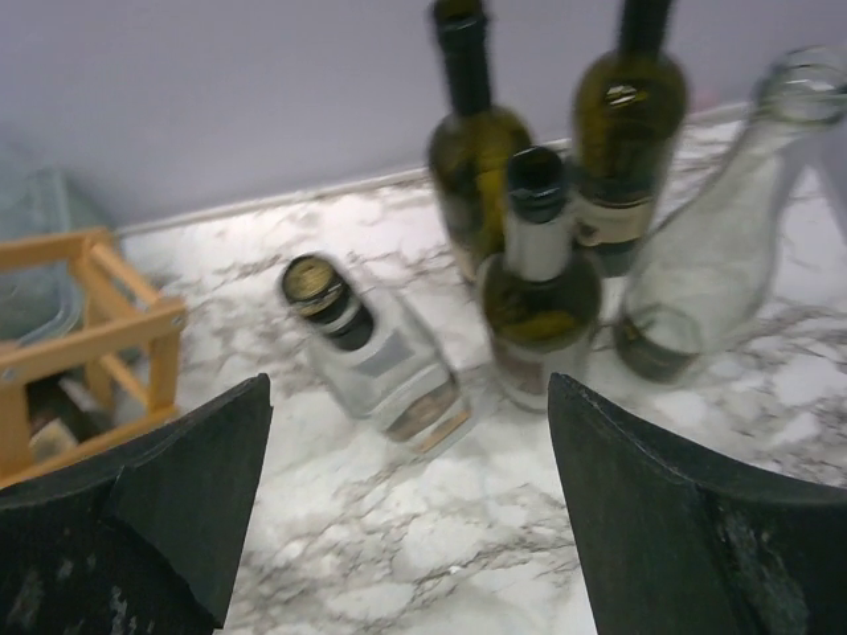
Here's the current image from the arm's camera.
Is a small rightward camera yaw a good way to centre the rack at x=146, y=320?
no
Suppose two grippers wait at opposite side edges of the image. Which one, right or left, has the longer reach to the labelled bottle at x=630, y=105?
left
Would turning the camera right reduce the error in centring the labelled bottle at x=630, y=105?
yes
